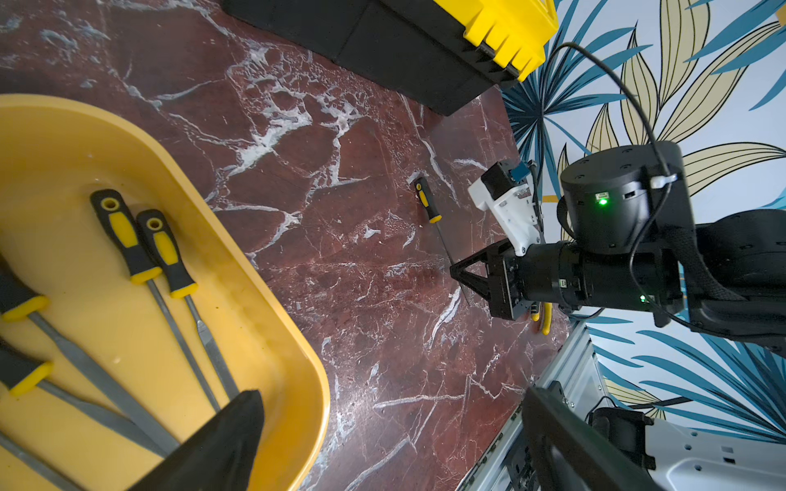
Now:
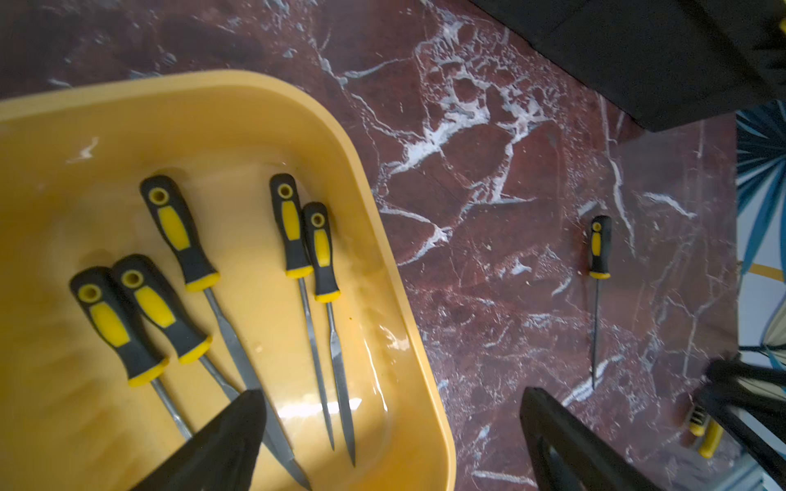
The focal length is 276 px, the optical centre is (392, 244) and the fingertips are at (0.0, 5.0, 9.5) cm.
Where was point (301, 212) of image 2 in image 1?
[134, 221]
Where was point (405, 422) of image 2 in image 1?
[293, 380]
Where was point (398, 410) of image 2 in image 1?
[286, 373]
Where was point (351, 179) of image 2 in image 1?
[175, 183]
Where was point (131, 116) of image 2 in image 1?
out of view
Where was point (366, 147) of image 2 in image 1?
[197, 157]
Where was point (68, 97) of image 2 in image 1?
out of view
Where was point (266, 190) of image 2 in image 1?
[88, 206]
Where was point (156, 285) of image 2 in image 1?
out of view
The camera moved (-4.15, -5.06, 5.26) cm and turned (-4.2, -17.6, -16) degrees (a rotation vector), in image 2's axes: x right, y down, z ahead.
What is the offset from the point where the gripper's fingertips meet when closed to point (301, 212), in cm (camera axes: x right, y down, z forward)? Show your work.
In image 1: (134, 221)
Lens distortion: small
With the camera's turn undone = (134, 221) rotated by (4.2, 17.6, 16) degrees = (272, 159)
Shift in y = 159 - 212 = -53 px
Pixels from centre = 159 - 244 = -85 px
Depth = (focal length * move down - pixels from centre * move ahead) / shift = (276 * (-5.06) - (-85) * 5.26) / (-53) = (-1396.56 - (-447.1)) / (-53) = -949.46 / (-53) = 17.9 cm
Right of the camera ~ -5.9 cm
Down from the camera ~ -1.9 cm
From the fingertips = (right, down, depth) - fingertips = (-5.9, -1.9, 17.9) - (0.0, 5.0, 9.5) = (-5.9, -6.9, 8.4) cm
Between the fingers? no
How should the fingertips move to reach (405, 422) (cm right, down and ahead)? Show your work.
In image 1: (293, 380)
Lens distortion: small
With the camera's turn undone = (293, 380) rotated by (4.2, 17.6, 16) degrees = (355, 329)
Shift in y = 329 - 422 = -93 px
Pixels from centre = 329 - 244 = 85 px
Depth = (focal length * move down - pixels from centre * move ahead) / shift = (276 * (-5.06) - 85 * 5.26) / (-93) = (-1396.56 - 447.1) / (-93) = -1843.66 / (-93) = 19.8 cm
Right of the camera ~ 1.0 cm
Down from the camera ~ 11.9 cm
From the fingertips = (right, down, depth) - fingertips = (1.0, 11.9, 19.8) - (0.0, 5.0, 9.5) = (1.0, 6.9, 10.3) cm
Between the fingers? no
